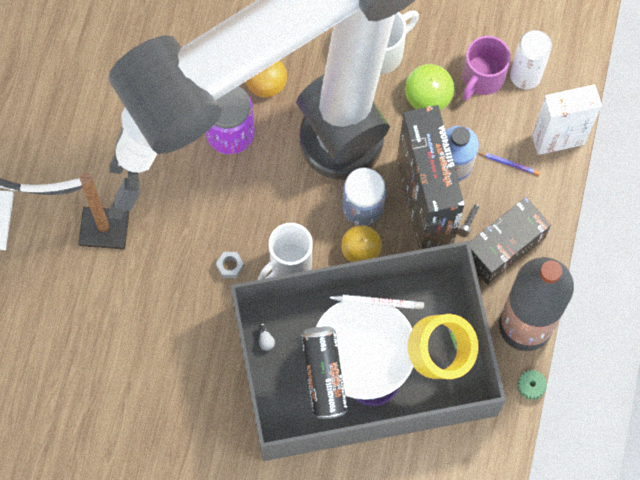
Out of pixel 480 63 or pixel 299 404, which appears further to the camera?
pixel 480 63

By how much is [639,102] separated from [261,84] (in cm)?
121.7

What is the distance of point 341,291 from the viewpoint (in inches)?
110.24

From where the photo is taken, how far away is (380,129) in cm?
274.5

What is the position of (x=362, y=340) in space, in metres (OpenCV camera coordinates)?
(0.068, 0.160, 2.743)

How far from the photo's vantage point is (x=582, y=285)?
364.5 centimetres

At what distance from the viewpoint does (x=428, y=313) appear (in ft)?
9.153

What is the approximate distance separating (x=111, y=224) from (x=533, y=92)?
0.742m

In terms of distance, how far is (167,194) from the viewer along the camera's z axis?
285.1 centimetres

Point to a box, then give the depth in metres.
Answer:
(508, 240), 2.755 metres

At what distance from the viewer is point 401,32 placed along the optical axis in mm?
2883

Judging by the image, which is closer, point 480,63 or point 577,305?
point 480,63

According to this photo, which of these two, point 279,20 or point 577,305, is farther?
point 577,305

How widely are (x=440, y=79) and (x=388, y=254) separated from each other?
0.988ft

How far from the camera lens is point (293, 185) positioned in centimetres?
285.8

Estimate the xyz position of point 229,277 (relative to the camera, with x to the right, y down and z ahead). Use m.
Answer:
(-0.147, 0.061, 2.804)

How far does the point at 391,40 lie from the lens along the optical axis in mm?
2933

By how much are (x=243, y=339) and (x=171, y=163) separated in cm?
37.6

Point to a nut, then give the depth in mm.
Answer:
[230, 257], 2807 mm
